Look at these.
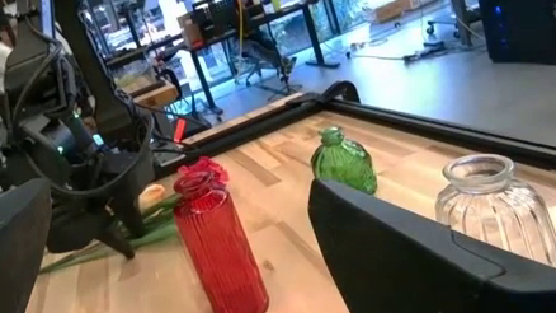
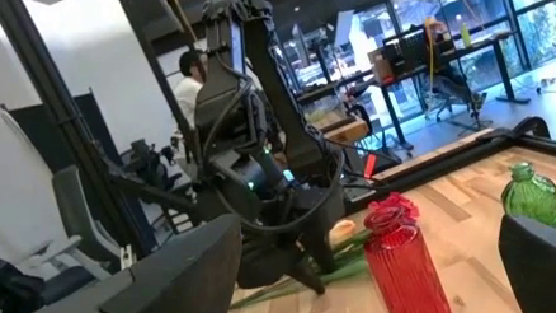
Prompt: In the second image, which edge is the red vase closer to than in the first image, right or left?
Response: right

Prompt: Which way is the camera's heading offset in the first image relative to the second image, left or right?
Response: right

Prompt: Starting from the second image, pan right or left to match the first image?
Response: right

